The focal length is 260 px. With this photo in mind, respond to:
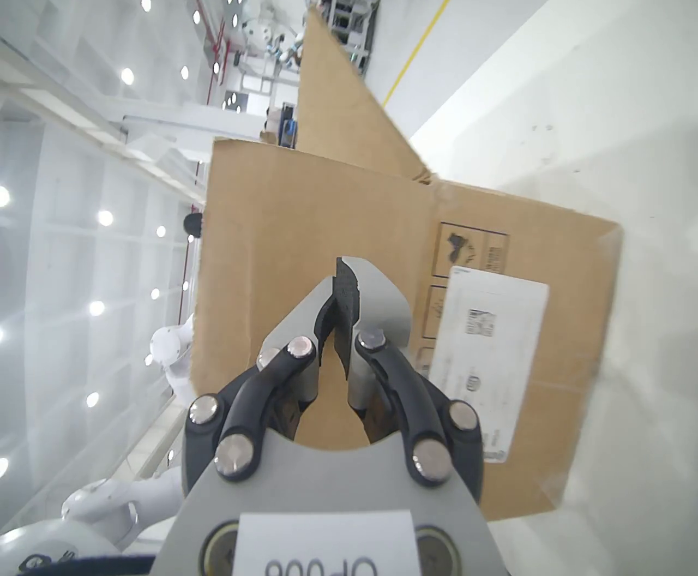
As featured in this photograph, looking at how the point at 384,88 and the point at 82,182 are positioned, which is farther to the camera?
the point at 82,182

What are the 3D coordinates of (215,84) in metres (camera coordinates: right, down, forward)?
(-2.838, -4.411, 5.812)

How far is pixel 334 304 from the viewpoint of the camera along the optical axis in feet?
0.368

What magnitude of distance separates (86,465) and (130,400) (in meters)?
1.319

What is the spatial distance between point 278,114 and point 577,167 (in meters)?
6.176

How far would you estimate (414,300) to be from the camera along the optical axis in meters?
0.154

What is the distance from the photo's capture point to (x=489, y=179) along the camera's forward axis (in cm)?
32.5

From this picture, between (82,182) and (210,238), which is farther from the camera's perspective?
(82,182)

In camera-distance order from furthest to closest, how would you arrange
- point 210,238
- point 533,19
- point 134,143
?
point 134,143 → point 533,19 → point 210,238

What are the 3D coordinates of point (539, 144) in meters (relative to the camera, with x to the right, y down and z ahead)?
(0.205, -0.135, 0.251)

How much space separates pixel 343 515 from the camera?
0.048 meters

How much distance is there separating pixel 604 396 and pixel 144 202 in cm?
701.5

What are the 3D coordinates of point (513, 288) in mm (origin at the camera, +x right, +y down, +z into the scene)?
(110, 7, 160)

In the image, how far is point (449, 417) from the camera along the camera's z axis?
2.68 inches

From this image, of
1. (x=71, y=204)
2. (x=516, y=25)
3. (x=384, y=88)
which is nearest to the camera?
(x=516, y=25)

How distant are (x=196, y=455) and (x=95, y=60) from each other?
6.120 meters

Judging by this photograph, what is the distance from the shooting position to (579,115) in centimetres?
20.9

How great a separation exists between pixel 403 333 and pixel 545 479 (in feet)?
0.673

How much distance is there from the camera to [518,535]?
0.212m

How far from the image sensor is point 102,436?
4520 mm

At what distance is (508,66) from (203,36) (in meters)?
7.752

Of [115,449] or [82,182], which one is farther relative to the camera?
[115,449]

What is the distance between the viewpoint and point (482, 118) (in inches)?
13.68
